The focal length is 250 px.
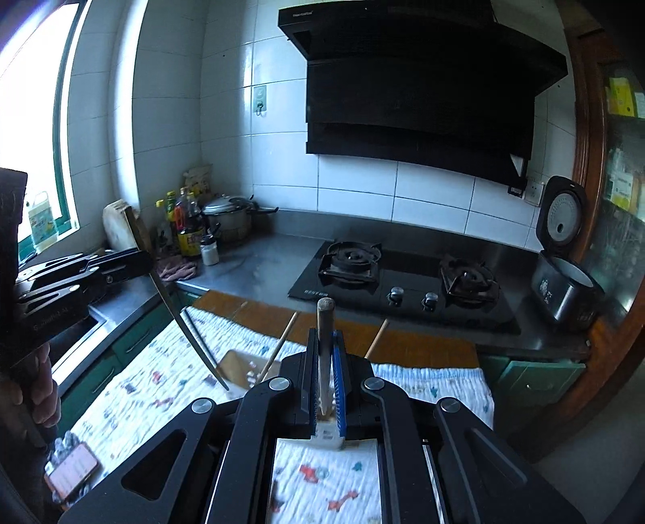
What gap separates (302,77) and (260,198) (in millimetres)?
617

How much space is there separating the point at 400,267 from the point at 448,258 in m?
0.191

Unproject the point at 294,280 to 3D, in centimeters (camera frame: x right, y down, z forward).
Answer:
(-8.9, 1.9, 82.1)

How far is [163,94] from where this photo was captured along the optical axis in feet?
2.370

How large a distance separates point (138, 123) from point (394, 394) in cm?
119.0

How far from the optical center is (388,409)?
0.212 ft

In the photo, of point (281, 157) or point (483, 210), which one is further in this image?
point (281, 157)

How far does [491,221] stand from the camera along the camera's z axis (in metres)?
0.869

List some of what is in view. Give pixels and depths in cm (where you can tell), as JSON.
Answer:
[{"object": "phone", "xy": [72, 470]}, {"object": "holder", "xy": [328, 435], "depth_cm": 30.7}]

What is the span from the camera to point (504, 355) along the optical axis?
0.546 meters

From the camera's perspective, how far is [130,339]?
0.623 metres

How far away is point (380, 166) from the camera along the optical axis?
0.919 meters

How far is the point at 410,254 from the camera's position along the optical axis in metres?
1.008

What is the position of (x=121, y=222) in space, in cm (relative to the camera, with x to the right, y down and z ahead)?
(-73.7, -19.2, 68.2)

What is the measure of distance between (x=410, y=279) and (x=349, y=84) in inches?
29.49

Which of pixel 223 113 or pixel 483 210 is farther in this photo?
pixel 223 113

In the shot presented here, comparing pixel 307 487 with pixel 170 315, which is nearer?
pixel 307 487

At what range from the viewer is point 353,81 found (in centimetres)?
69.2
